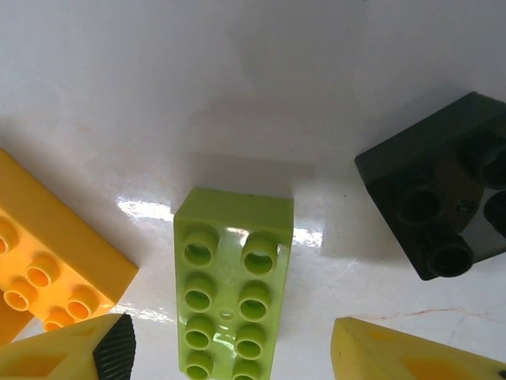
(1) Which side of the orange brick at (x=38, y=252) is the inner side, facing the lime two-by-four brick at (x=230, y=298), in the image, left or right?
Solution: Right.
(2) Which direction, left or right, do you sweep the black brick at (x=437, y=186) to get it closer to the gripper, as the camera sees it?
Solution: Left.
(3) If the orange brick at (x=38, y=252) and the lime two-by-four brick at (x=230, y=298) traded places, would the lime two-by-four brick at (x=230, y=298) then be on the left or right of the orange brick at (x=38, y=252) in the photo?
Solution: Left.
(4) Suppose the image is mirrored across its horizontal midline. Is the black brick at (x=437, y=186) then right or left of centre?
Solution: Right.
